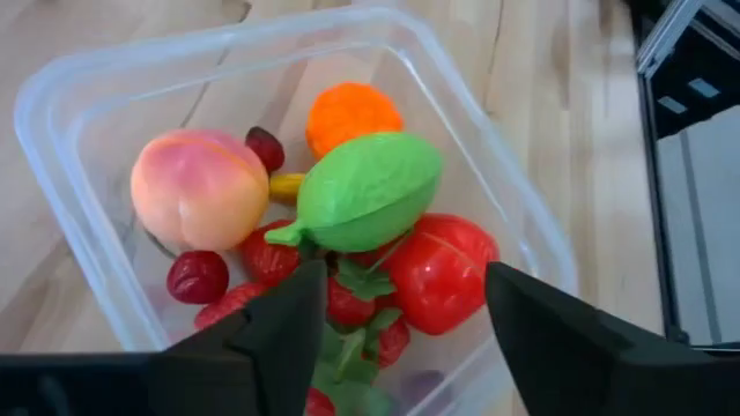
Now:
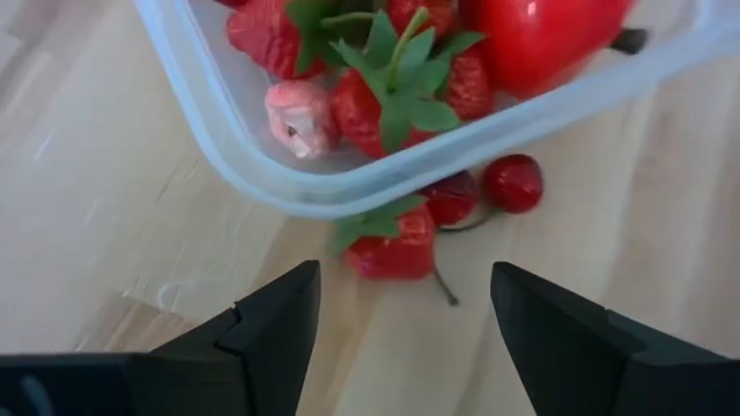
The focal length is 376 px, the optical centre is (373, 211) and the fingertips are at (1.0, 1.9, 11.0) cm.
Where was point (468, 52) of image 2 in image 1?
[390, 326]
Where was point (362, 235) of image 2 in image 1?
out of view
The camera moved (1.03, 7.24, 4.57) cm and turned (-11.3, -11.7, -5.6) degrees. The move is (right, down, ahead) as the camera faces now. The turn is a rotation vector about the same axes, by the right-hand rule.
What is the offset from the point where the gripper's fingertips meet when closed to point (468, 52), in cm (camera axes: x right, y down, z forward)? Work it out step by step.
Match in image 1: (390, 326)
Lens distortion: small
With the camera's turn undone = (390, 326) rotated by (11.3, 11.7, 5.6) degrees = (459, 255)
Parallax in y = 255 - 52 = 203 px
Pixels from centre = 255 - 211 = 44 px
Depth = (focal length * move down - pixels from centre * move ahead) / parallax = (376 * 7.24 - 44 * 4.57) / 203 = (2722.24 - 201.08) / 203 = 2521.16 / 203 = 12.4 cm
Right of the camera = (x - centre x) * depth / focal length = (468 - 373) * 12.4 / 376 = 3.1 cm
Down from the camera = (y - centre y) * depth / focal length = (52 - 211) * 12.4 / 376 = -5.2 cm
Offset = (right, down, depth) - fingertips = (3.1, -5.2, 12.4) - (1.0, 1.9, 11.0) = (2.1, -7.1, 1.4) cm
Between the fingers? no
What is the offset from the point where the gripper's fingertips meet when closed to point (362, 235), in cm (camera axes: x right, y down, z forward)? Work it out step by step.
Match in image 1: out of view, so can't triangulate
Depth ~ 12.0 cm
Right of the camera = (x - centre x) * depth / focal length = (362 - 373) * 12.0 / 376 = -0.4 cm
Down from the camera = (y - centre y) * depth / focal length = (235 - 211) * 12.0 / 376 = 0.8 cm
Offset = (right, down, depth) - fingertips = (-0.4, 0.8, 12.0) - (1.0, 1.9, 11.0) = (-1.4, -1.1, 1.0) cm
Between the fingers? maybe
